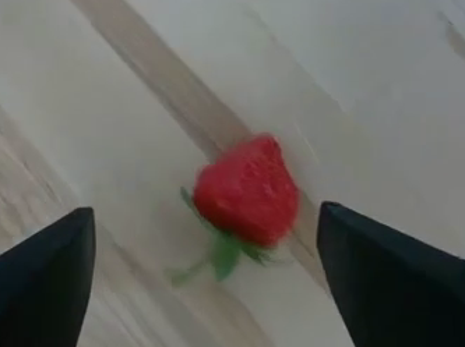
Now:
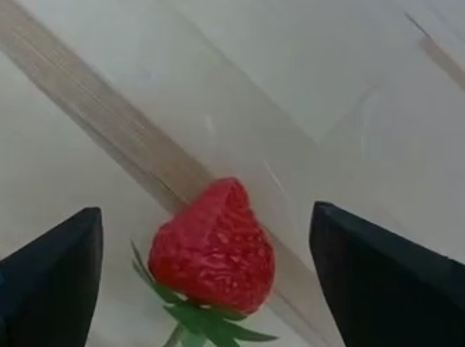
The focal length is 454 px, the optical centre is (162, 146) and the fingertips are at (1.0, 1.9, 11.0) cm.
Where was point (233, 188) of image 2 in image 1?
[268, 143]
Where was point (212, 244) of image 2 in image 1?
[245, 183]
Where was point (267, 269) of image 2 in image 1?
[290, 209]
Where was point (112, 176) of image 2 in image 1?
[167, 127]
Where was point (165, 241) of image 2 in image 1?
[207, 177]
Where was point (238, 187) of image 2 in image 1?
[272, 142]
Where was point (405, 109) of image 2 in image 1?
[428, 92]
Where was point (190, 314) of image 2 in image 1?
[221, 241]
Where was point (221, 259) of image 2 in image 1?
[251, 196]
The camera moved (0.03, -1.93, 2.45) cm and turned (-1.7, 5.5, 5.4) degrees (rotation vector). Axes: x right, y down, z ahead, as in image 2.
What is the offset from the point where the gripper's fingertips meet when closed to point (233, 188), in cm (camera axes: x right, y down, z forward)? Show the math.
In image 1: (268, 143)
Lens distortion: small
With the camera's turn undone = (268, 143) rotated by (1.7, -5.5, -5.4) degrees = (222, 122)
Disparity in y = 122 - 188 = -66 px
Pixels from centre = 122 - 146 = -24 px
Depth = (focal length * move down - pixels from centre * move ahead) / disparity = (454 * (-1.93) - (-24) * 2.45) / (-66) = (-876.22 - (-58.8)) / (-66) = -817.42 / (-66) = 12.4 cm
Right of the camera = (x - centre x) * depth / focal length = (233 - 162) * 12.4 / 454 = 1.9 cm
Down from the camera = (y - centre y) * depth / focal length = (188 - 146) * 12.4 / 454 = 1.1 cm
From the fingertips = (right, down, depth) - fingertips = (1.9, 1.1, 12.4) - (1.0, 1.9, 11.0) = (0.9, -0.8, 1.4) cm
Would closing now pinch that exact spot? no
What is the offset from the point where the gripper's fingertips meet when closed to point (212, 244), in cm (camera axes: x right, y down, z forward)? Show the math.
In image 1: (245, 183)
Lens distortion: small
With the camera's turn undone = (245, 183) rotated by (1.7, -5.5, -5.4) degrees = (203, 163)
Disparity in y = 163 - 244 = -81 px
Pixels from centre = 163 - 146 = 17 px
Depth = (focal length * move down - pixels from centre * move ahead) / disparity = (454 * (-1.93) - 17 * 2.45) / (-81) = (-876.22 - 41.65) / (-81) = -917.87 / (-81) = 11.3 cm
Right of the camera = (x - centre x) * depth / focal length = (212 - 162) * 11.3 / 454 = 1.2 cm
Down from the camera = (y - centre y) * depth / focal length = (244 - 146) * 11.3 / 454 = 2.4 cm
From the fingertips = (right, down, depth) - fingertips = (1.2, 2.4, 11.3) - (1.0, 1.9, 11.0) = (0.2, 0.5, 0.3) cm
Would closing now pinch that exact spot? yes
